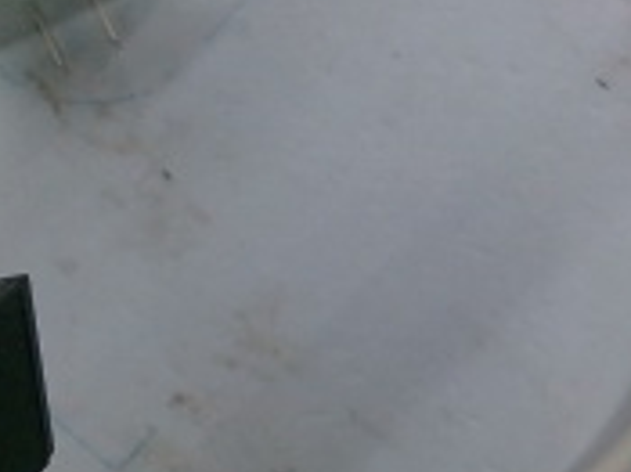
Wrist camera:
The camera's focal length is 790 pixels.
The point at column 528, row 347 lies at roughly one hundred eighty-two millimetres from the camera.
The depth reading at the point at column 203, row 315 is one hundred eighty-three millimetres.
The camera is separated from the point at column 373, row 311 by one hundred eighty-three millimetres.
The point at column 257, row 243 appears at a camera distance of one hundred eighty-four millimetres.
